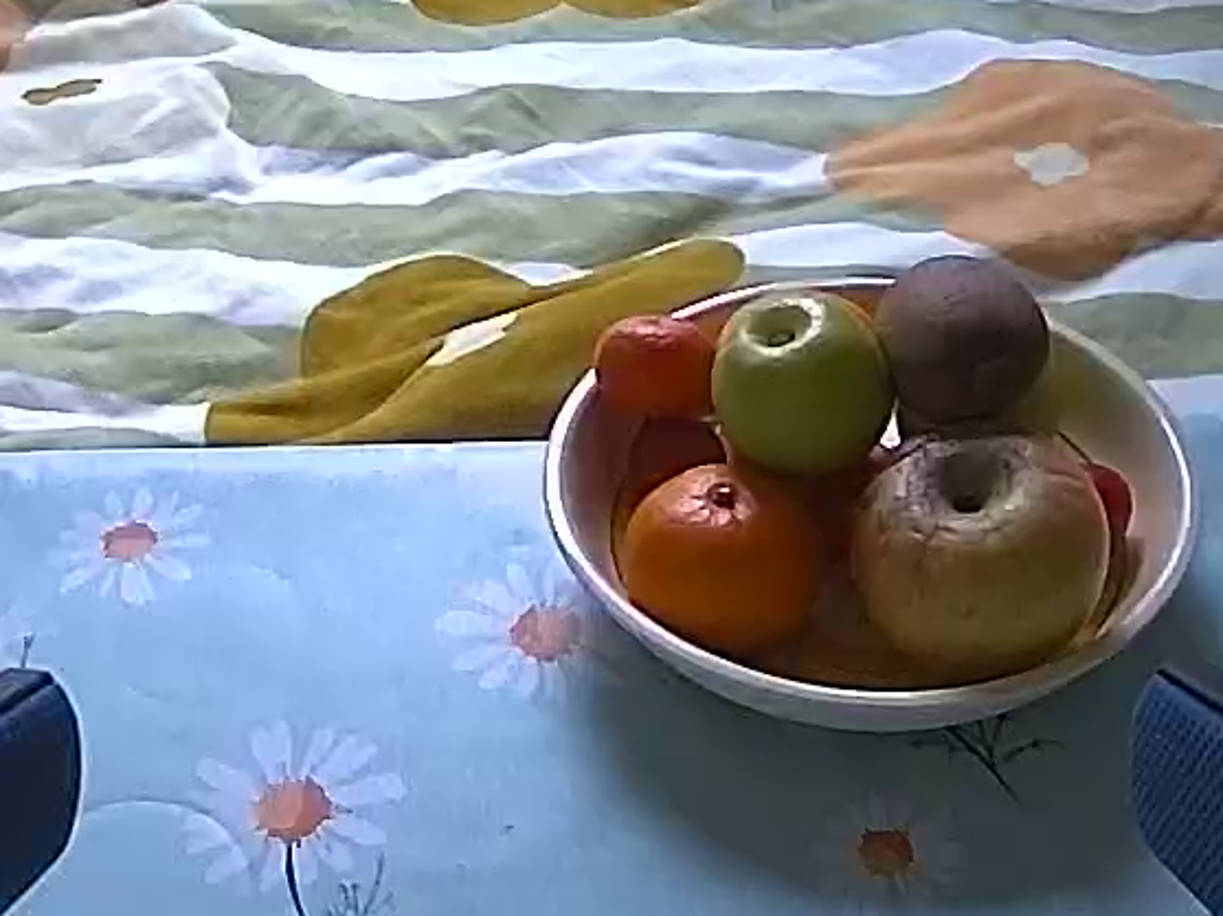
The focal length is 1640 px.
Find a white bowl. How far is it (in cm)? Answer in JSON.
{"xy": [1147, 548], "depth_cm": 47.7}
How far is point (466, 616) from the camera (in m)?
0.493
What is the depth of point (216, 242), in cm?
102.8
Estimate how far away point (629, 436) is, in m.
0.524
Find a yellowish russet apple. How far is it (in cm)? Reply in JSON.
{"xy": [975, 548], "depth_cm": 42.1}
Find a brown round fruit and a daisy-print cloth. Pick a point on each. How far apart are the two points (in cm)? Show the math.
Brown round fruit: pixel (965, 339), depth ≈ 45.7 cm
Daisy-print cloth: pixel (411, 767), depth ≈ 44.5 cm
Gap in the image plane ≈ 19.7 cm
Depth gap = 45.7 - 44.5 = 1.2 cm
Straight-line distance = √(gap in the image plane² + depth gap²) = √(19.7² + 1.2²) = 19.7 cm
